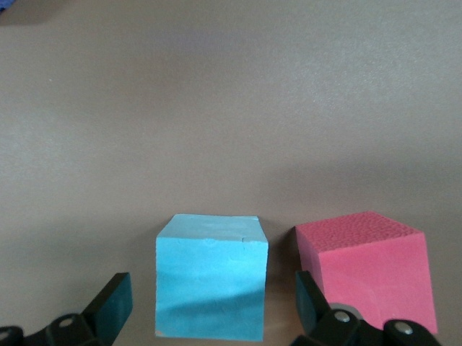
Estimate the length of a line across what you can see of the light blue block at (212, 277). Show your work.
Actual span ≈ 6.0 cm
Opposite edges: (156, 275), (265, 279)
Span in pixels = sqrt((265 - 156)^2 + (279 - 275)^2) = 109 px
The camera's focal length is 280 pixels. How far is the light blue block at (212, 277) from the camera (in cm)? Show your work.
Depth = focal length * actual span / span in pixels = 280 * 6.0 / 109 = 15.4 cm
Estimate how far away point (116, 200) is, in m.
0.209
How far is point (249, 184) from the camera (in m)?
0.208
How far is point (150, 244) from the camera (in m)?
0.211
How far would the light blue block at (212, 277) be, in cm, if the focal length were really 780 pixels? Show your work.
Depth = focal length * actual span / span in pixels = 780 * 6.0 / 109 = 42.9 cm
